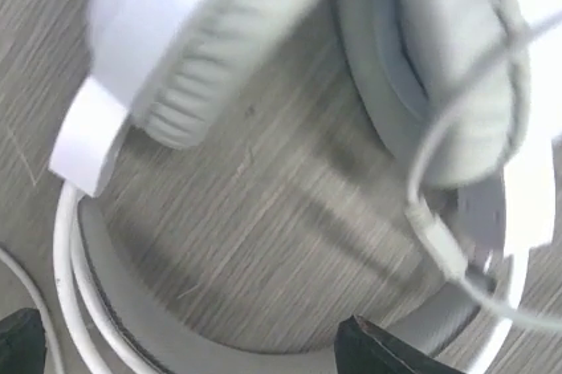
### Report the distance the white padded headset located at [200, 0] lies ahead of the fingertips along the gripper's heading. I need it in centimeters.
6.9

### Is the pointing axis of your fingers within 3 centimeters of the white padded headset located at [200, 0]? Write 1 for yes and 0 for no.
0

